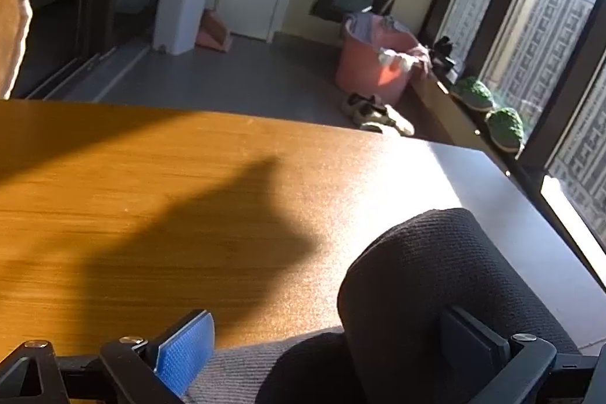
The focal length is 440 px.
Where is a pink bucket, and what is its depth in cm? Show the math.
Location: (362, 73)
Endpoints: (342, 48), (422, 69)
Span in the image = √((422 - 342)² + (69 - 48)²) = 83 px
True span ≈ 39.2 cm
Distance = focal length × true span / span in the image = 440 × 39.2 / 83 = 207.8 cm
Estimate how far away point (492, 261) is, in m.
0.16
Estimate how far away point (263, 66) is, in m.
2.02
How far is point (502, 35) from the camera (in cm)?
171.4
